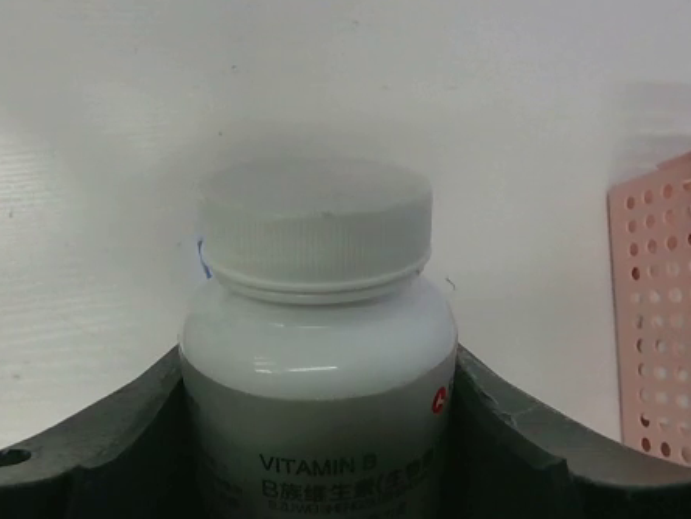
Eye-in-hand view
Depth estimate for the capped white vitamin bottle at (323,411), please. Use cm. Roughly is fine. roughly 9 cm
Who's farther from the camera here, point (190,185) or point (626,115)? point (626,115)
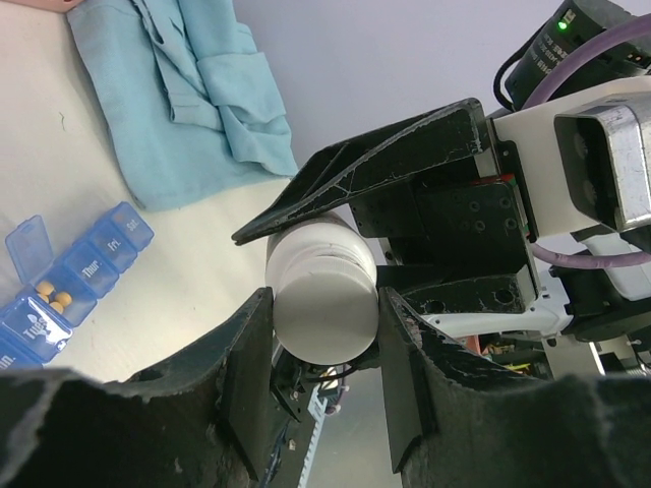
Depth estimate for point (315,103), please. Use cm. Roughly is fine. roughly 68 cm
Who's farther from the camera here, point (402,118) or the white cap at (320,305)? point (402,118)
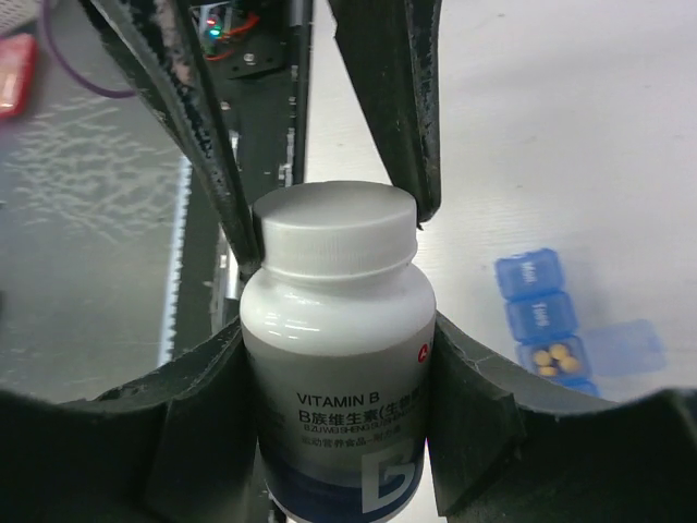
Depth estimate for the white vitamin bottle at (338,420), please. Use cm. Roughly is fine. roughly 10 cm
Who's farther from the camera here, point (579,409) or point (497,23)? point (497,23)
